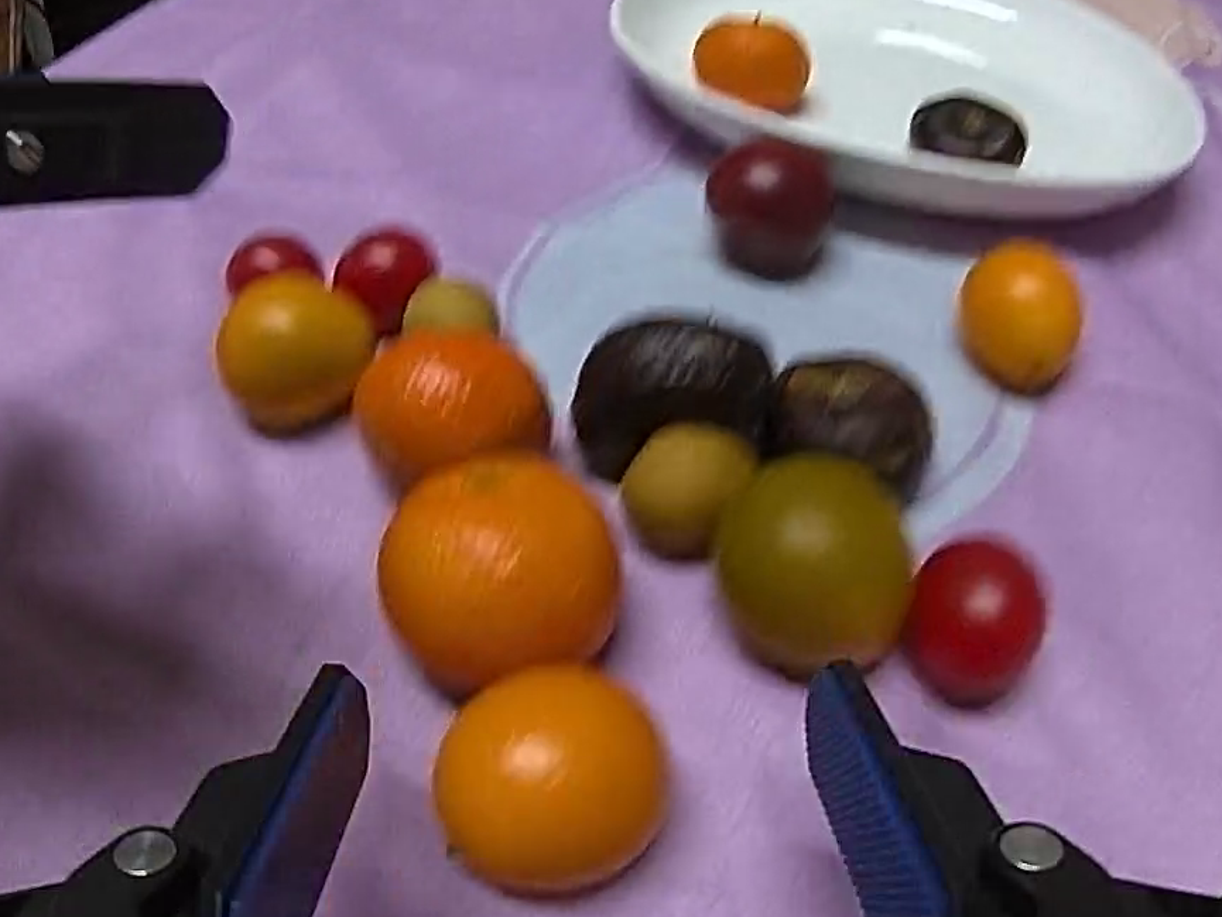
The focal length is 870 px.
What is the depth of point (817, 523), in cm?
15.0
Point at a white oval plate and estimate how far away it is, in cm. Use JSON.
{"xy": [899, 28], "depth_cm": 38.1}
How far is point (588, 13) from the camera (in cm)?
40.5
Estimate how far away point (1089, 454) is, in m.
0.198
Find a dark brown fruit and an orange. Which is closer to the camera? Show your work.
Dark brown fruit: pixel (656, 373), depth ~ 17.8 cm
Orange: pixel (553, 762), depth ~ 12.4 cm
Compare the depths: 12.4 < 17.8
Answer: orange
